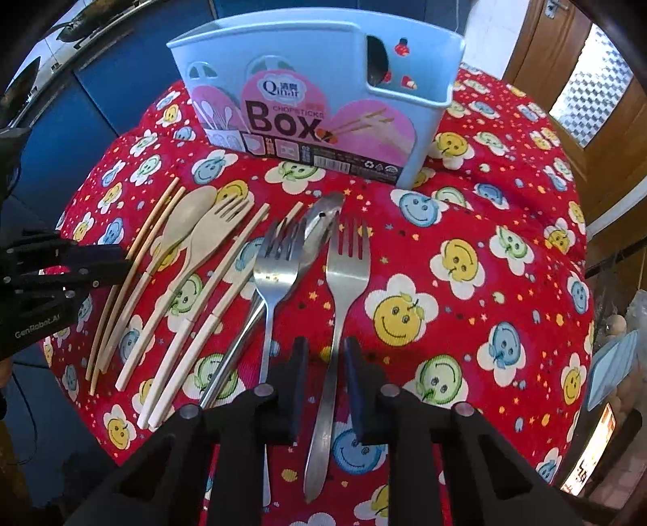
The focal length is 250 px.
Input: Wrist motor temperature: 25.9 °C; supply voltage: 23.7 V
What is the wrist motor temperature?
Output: 25.9 °C
Input: the point at 504,128 further from lens than the steel fork at 345,267
Output: Yes.
Input: I want to know how far the point at 316,427 is from the camera.
Output: Approx. 4.4 inches.
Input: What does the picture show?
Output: Metal and beige utensils lie on a red, smiley-flower tablecloth in front of a light blue plastic basket, with black gripper jaws at the edge.
Input: Find the depth of the point at 284,154.
Output: Approx. 6.5 inches.
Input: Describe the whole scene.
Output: A table covered with a red cloth patterned with smiling flowers holds metal forks, a beige fork and spoon, and several thin sticks. A light blue basket with a pink label stands behind them. Blue cabinets are at the upper left, a wooden door is at the upper right, and black gripper parts reach in from the left and bottom.
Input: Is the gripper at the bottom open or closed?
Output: The gripper is open, with its two black jaws apart.
